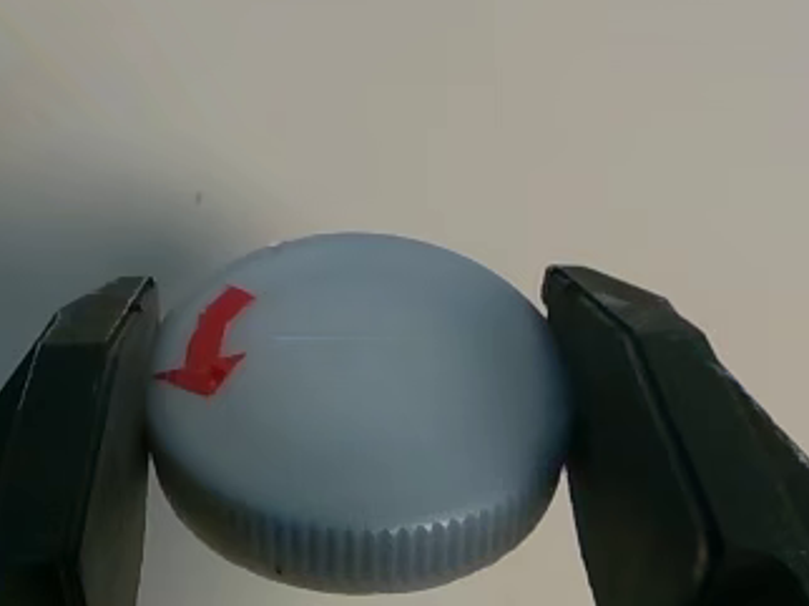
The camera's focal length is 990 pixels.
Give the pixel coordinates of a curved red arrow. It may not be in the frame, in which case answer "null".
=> x=207, y=350
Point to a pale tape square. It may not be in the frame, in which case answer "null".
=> null
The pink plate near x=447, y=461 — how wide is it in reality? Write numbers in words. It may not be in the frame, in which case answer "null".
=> null
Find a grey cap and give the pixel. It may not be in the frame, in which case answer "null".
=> x=360, y=441
